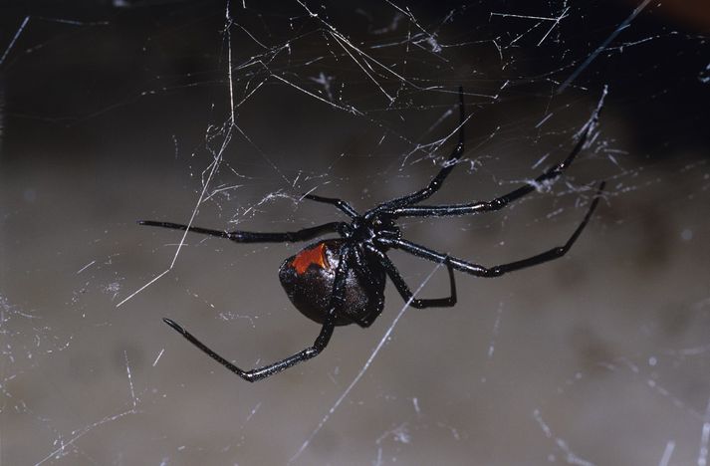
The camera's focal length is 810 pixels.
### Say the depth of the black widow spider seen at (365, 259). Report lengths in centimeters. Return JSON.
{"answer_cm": 6.5}

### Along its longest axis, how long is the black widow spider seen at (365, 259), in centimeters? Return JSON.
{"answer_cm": 3.5}

